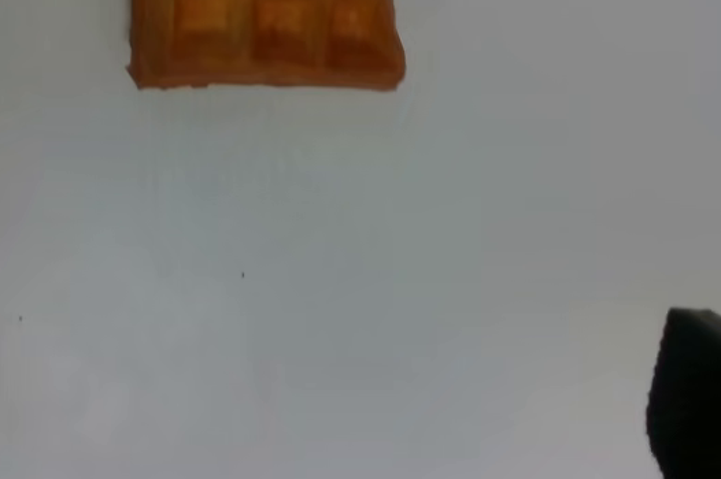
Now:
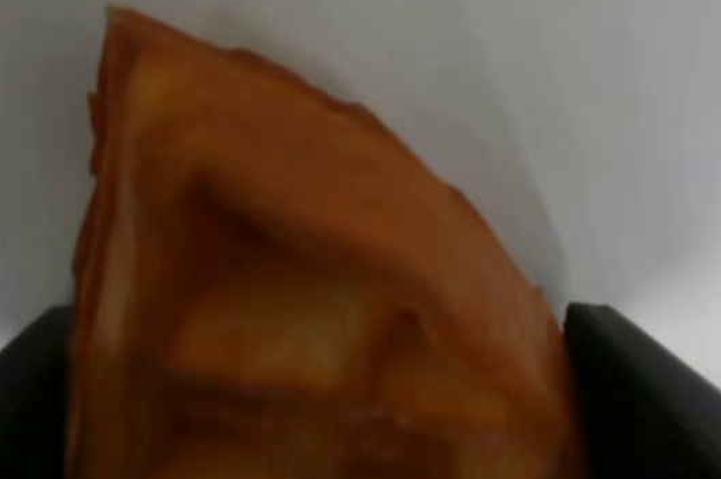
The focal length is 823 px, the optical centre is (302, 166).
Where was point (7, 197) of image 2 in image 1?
out of view
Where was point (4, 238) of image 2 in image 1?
out of view
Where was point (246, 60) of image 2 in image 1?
out of view
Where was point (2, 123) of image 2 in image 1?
out of view
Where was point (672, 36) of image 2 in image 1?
out of view
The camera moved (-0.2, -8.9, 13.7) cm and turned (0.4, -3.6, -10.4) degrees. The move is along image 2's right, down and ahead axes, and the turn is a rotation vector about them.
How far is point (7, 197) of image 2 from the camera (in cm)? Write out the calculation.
Match in image 1: out of view, so can't triangulate
Depth by eye ≈ 11.3 cm
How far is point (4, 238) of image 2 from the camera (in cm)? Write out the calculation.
Match in image 1: out of view, so can't triangulate
Depth by eye ≈ 11.4 cm
